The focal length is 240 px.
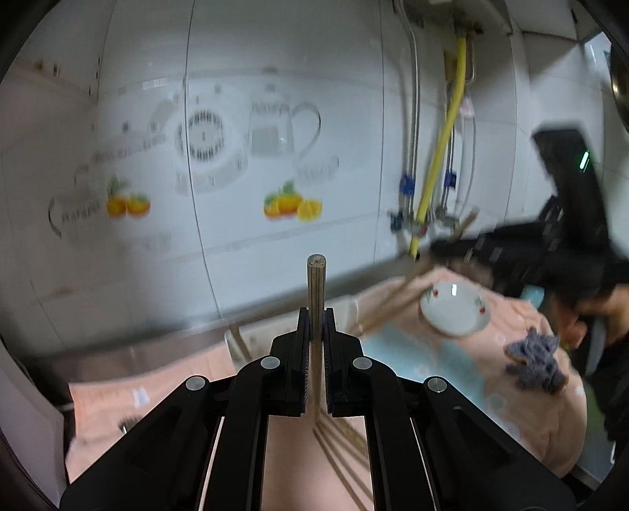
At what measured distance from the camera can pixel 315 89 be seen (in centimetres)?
30.3

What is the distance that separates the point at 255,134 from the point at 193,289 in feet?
0.805

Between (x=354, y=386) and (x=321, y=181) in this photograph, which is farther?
(x=321, y=181)

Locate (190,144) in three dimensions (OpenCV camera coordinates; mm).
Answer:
(-160, -140, 255)

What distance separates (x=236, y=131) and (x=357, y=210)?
0.253 m

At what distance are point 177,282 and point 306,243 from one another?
220 mm

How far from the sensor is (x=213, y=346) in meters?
0.353

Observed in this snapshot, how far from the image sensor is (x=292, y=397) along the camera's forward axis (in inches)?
2.47

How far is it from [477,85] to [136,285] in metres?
0.848

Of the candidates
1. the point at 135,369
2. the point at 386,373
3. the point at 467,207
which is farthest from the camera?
the point at 467,207

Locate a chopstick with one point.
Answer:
(315, 283)

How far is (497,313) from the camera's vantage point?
44.7cm

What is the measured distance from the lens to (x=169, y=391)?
30.3 cm

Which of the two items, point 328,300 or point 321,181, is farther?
point 328,300

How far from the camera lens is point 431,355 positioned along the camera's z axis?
0.416 m

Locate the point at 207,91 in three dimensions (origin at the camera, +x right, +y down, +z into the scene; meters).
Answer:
(-0.139, -0.207, 0.234)

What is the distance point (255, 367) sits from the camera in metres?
0.072

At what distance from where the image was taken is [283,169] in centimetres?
33.5
